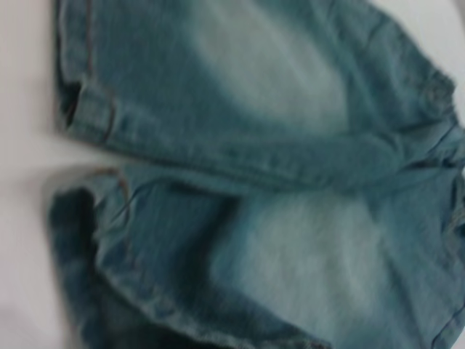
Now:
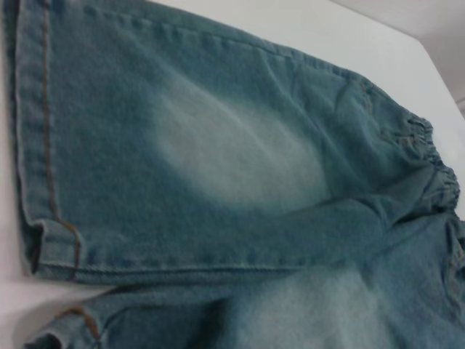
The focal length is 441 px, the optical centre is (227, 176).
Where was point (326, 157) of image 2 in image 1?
[352, 91]
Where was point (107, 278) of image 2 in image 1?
[136, 149]
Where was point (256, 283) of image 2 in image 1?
[272, 193]
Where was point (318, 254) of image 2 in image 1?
[336, 174]
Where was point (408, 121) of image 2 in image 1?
[432, 75]
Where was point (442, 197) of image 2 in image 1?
[455, 152]
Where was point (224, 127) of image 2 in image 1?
[258, 37]
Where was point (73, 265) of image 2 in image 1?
[106, 129]
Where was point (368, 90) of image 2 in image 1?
[400, 34]
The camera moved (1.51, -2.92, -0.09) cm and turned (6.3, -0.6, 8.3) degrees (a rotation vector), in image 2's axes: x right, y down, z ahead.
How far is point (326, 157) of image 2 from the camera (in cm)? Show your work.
Match in image 1: (352, 91)
Lens distortion: small
With the camera's turn undone = (352, 91) rotated by (-6.3, 0.6, -8.3) degrees = (345, 123)
Shift in y = 123 - 157 = -34 px
Pixels from centre = 123 - 176 = -53 px
Depth = (focal length * move down - pixels from centre * move ahead) / shift = (441 * (-2.92) - (-53) * (-0.09)) / (-34) = (-1287.72 - 4.77) / (-34) = -1292.49 / (-34) = 38.0 cm
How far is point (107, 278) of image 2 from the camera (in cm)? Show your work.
Match in image 1: (136, 149)
Lens distortion: small
With the camera's turn undone = (136, 149) rotated by (-6.3, 0.6, -8.3) degrees = (141, 210)
Shift in y = 210 - 278 = -68 px
Pixels from centre = 210 - 176 = 34 px
Depth = (focal length * move down - pixels from centre * move ahead) / shift = (441 * (-2.92) - 34 * (-0.09)) / (-68) = (-1287.72 - (-3.06)) / (-68) = -1284.66 / (-68) = 18.9 cm
